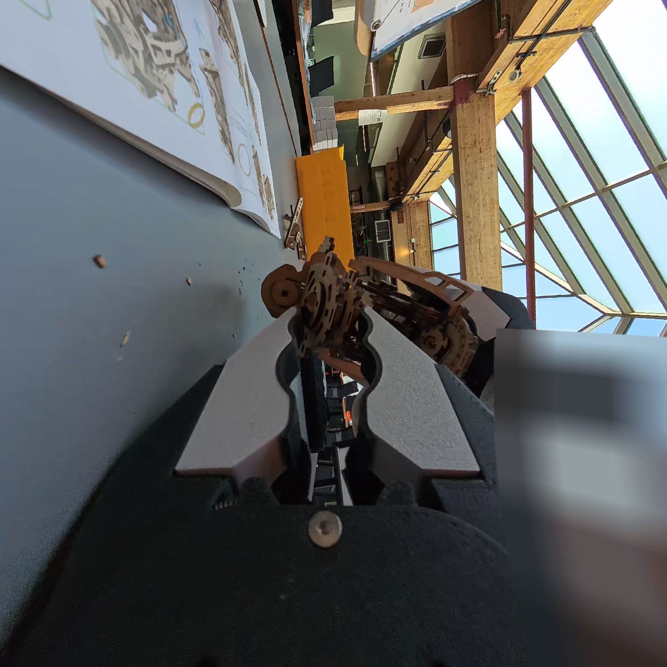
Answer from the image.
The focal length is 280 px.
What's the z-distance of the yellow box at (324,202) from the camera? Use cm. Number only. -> 58.5
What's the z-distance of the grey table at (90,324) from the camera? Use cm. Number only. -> 6.5
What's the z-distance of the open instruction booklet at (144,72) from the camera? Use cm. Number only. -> 8.0
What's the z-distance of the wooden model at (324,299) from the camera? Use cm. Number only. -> 12.8
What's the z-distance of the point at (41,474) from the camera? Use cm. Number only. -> 5.2
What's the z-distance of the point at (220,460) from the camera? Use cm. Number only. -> 6.5
